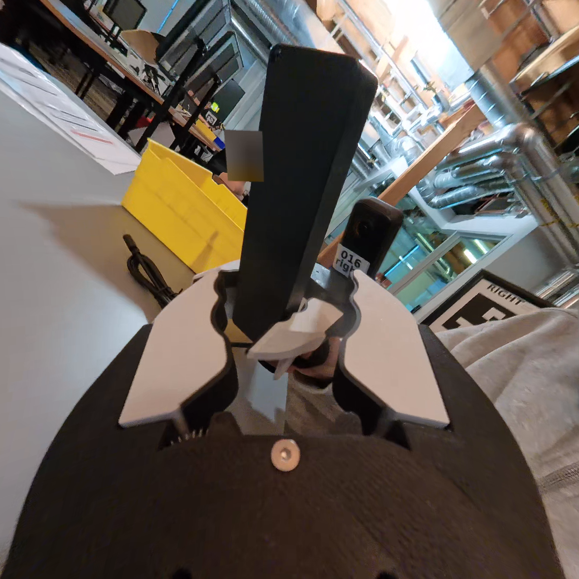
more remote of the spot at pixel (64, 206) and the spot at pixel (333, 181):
the spot at pixel (64, 206)
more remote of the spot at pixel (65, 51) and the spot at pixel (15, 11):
the spot at pixel (65, 51)
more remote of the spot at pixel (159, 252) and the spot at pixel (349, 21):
the spot at pixel (349, 21)
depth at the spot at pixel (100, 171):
386 mm
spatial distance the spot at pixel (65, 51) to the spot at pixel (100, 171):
5284 mm
